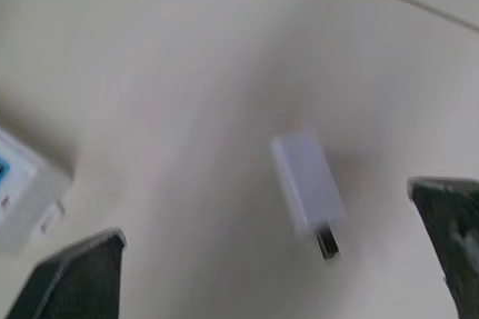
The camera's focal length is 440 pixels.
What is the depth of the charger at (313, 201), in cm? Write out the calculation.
Real size ≈ 6.9 cm
Edges: (291, 132), (332, 257)
Size in pixels = √((332 − 291)² + (257 − 132)²) = 132 px
Depth = focal length × real size / size in pixels = 440 × 6.9 / 132 = 23.0 cm
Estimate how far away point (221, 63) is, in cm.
25.0
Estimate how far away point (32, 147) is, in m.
0.238
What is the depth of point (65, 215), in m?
0.228
